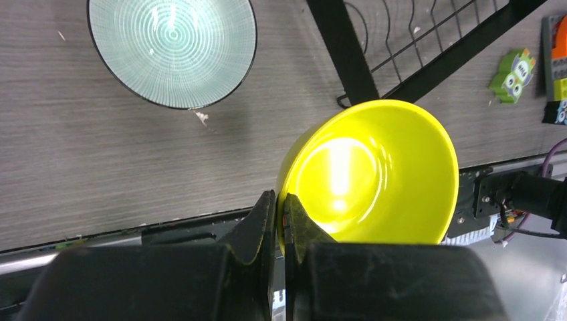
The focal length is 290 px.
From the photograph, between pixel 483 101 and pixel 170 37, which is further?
pixel 483 101

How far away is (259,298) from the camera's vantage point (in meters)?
0.059

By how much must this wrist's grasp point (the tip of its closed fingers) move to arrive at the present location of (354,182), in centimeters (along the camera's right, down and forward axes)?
(5.1, -0.4, 4.8)

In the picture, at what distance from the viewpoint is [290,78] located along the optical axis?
0.302 m

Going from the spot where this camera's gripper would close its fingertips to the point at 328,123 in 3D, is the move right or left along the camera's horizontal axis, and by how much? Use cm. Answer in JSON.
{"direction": "right", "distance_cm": 2.3}

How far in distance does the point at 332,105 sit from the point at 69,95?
0.819ft

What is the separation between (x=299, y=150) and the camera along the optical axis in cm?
13.2

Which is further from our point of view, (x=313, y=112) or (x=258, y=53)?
(x=313, y=112)

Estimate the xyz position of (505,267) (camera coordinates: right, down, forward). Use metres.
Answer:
(0.431, 0.205, 0.555)

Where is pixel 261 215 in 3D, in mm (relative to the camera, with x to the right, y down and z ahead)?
(-8, 19, 104)

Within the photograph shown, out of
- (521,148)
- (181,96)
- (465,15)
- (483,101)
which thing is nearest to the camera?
(181,96)

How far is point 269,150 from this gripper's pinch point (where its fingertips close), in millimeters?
164

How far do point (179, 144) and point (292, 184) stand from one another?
0.176 meters

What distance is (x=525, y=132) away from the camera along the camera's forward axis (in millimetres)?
484

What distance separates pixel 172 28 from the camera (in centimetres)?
22.3

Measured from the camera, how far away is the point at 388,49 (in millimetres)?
341

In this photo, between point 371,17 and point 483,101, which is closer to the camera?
point 371,17

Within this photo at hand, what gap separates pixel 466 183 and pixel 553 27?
0.267 m

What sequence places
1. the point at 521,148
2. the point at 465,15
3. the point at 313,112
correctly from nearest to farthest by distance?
1. the point at 313,112
2. the point at 465,15
3. the point at 521,148

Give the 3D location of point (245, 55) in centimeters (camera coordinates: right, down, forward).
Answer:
(-2.9, -8.4, 22.5)

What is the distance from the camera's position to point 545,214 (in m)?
0.439

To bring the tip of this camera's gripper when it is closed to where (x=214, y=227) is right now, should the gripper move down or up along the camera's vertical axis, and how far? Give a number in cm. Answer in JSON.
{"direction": "down", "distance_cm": 5.0}

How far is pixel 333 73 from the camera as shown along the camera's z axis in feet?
1.051

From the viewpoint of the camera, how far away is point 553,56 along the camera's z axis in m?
0.437

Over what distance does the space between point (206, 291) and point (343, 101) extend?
323 mm

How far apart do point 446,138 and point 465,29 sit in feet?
1.040

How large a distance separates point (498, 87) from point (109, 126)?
0.495m
